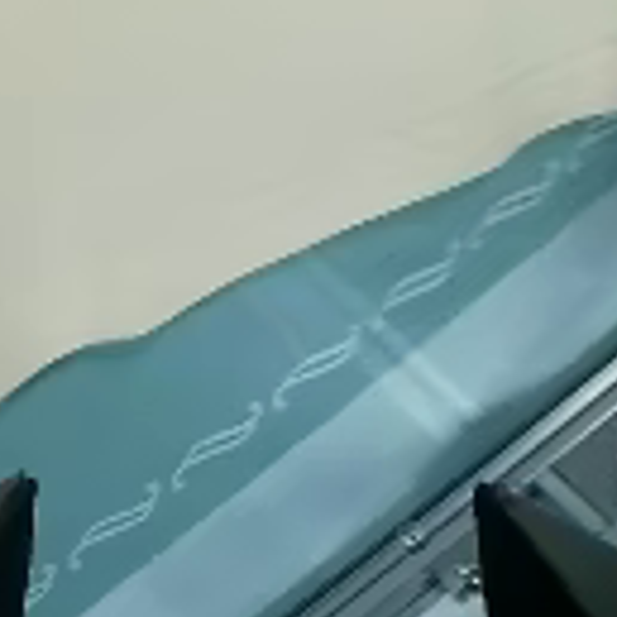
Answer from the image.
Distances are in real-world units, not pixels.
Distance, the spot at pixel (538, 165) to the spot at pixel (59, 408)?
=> About 143 millimeters, straight-line.
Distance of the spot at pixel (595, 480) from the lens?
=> 374 millimeters.
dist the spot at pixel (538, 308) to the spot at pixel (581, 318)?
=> That's roughly 20 millimeters.
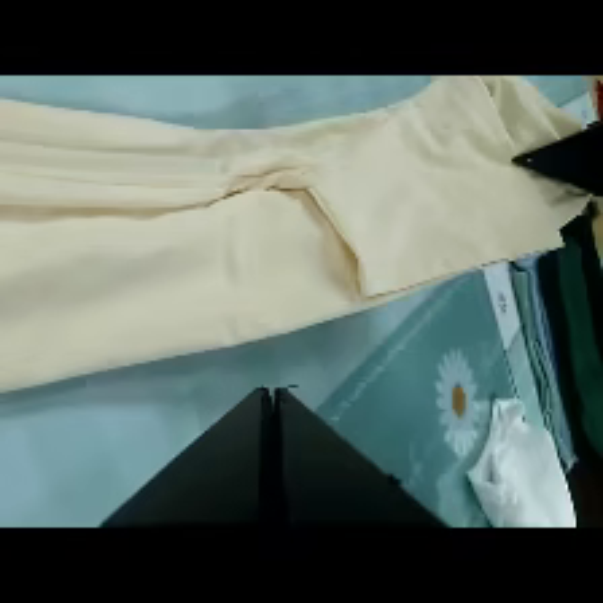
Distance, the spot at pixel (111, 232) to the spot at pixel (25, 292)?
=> About 62 millimeters, straight-line.
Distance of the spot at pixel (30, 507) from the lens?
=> 300 millimeters.
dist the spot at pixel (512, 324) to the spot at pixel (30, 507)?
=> That's roughly 738 millimeters.
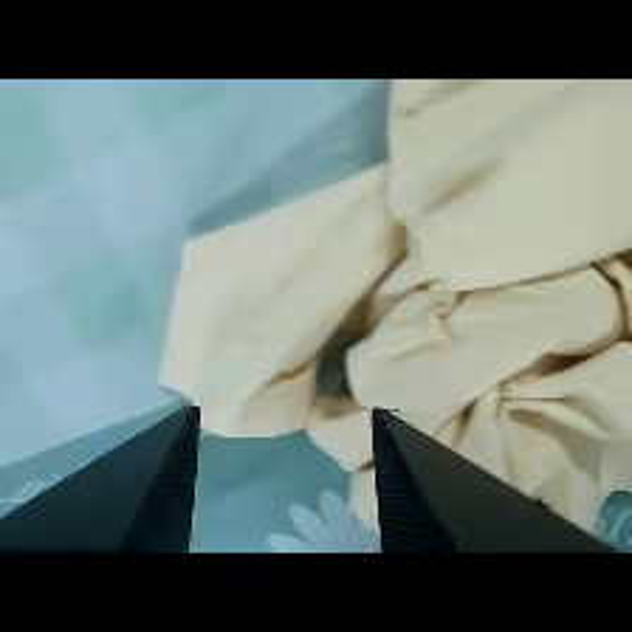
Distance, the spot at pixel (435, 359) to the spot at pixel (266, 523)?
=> About 127 millimeters, straight-line.
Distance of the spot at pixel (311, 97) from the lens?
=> 282 millimeters.
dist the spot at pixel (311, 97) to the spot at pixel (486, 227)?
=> That's roughly 93 millimeters.
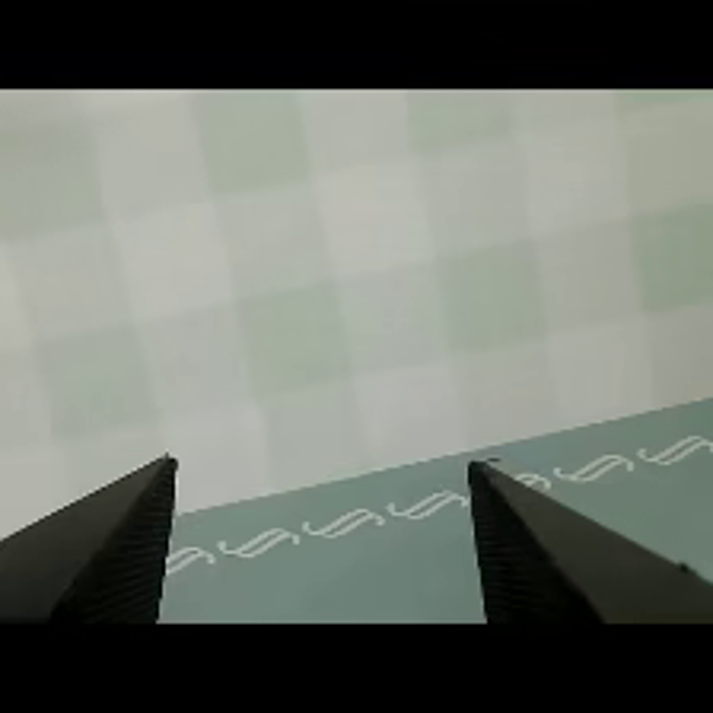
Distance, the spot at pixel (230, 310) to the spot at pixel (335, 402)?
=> About 53 millimeters, straight-line.
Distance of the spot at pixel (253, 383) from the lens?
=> 292 millimeters.
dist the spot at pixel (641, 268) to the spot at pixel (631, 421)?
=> That's roughly 60 millimeters.
